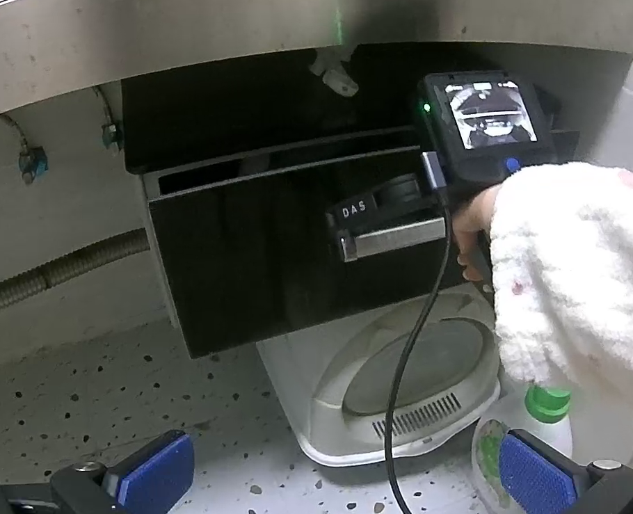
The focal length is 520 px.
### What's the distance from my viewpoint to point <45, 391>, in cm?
89.7

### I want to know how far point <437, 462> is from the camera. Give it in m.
0.730

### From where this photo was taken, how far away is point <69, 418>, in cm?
85.1

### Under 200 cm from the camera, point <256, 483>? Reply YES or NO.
YES

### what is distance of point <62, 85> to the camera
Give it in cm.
28.4

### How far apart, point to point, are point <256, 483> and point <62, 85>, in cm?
66.2

